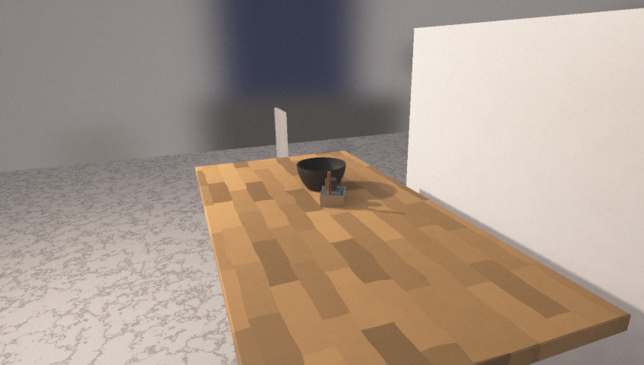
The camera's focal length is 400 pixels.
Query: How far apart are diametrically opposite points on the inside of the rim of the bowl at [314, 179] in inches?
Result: 5.2
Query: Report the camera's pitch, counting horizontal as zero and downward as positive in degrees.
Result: 19
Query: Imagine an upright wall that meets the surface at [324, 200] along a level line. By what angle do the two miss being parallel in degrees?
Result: 0
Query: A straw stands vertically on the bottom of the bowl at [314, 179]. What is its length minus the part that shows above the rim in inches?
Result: 2.5
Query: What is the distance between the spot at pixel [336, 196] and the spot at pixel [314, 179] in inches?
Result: 4.1
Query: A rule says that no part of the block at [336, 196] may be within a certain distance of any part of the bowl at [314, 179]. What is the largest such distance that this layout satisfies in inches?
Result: 0.5
